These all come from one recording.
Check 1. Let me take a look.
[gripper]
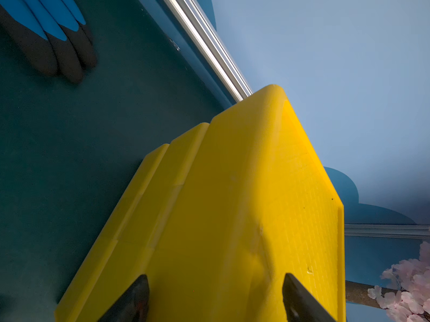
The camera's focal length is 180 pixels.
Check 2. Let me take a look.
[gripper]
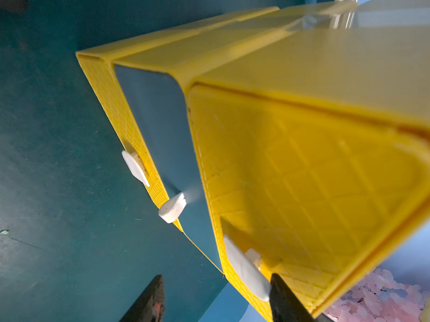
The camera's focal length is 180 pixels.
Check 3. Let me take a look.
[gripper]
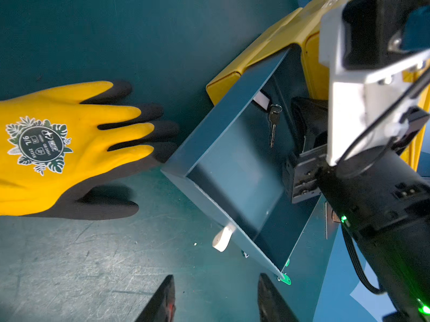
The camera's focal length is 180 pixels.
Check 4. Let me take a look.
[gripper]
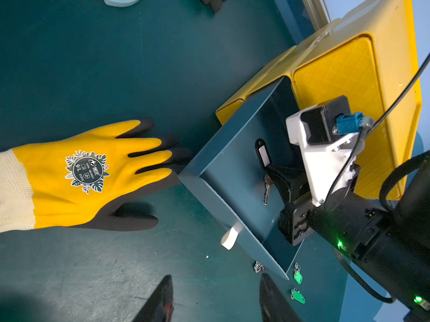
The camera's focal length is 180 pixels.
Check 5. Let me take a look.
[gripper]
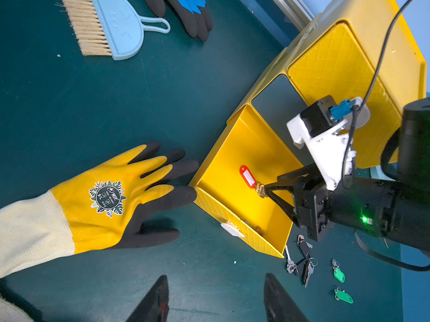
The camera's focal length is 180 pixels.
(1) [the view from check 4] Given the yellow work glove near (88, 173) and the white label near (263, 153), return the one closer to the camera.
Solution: The yellow work glove is the nearer one.
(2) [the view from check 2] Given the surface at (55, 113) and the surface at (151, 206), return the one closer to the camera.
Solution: The surface at (55, 113) is the nearer one.
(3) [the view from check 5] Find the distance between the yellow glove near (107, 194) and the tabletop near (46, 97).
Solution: I'd say 14.5 cm.
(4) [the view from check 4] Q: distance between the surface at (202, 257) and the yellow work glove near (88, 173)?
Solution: Approximately 21.2 cm.
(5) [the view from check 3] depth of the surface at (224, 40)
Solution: About 29.9 cm from the camera.
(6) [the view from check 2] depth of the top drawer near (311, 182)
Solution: Around 5.3 cm.
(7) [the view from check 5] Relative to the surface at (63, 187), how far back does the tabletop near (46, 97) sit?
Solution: About 3.2 cm further away.
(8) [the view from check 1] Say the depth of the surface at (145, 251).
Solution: Somewhere near 12.0 cm.
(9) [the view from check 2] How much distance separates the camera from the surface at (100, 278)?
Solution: 25.5 cm or so.
